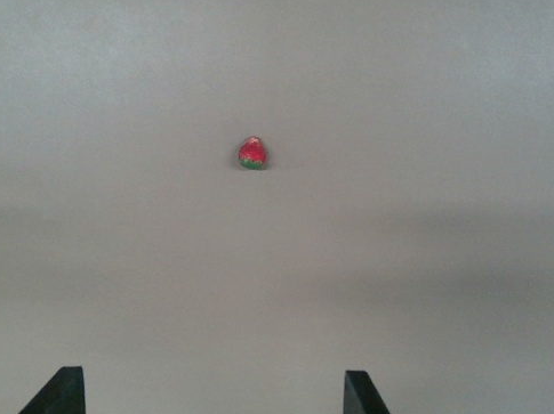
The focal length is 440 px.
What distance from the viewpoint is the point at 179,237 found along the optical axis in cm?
54.0

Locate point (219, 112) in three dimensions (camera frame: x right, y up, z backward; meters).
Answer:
(-0.066, 0.109, -0.508)

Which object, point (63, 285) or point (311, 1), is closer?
point (311, 1)

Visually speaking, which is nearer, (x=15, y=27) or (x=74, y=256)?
(x=15, y=27)

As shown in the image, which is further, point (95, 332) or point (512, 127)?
point (95, 332)

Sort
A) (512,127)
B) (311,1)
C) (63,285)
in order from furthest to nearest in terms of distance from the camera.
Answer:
(63,285)
(512,127)
(311,1)

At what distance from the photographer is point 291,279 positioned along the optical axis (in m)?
0.553

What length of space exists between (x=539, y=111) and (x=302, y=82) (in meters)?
0.266

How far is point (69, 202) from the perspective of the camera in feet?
1.735

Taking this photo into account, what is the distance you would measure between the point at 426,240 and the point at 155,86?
36.7 centimetres

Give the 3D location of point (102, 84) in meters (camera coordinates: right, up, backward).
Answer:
(-0.202, 0.141, -0.499)

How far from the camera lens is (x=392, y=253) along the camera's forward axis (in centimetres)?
54.6

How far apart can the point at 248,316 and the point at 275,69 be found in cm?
30.4

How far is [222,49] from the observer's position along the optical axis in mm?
493

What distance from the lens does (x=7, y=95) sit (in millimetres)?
500

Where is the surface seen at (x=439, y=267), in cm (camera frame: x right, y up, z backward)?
(19.7, -7.4, -55.0)

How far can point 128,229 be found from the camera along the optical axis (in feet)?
1.762

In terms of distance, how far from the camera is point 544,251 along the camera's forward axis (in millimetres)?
547

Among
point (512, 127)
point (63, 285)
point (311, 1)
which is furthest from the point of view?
point (63, 285)

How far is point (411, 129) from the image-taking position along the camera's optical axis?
1.687ft

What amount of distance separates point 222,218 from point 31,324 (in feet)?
0.983

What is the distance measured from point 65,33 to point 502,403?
0.711m

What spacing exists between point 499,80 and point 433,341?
32.2cm
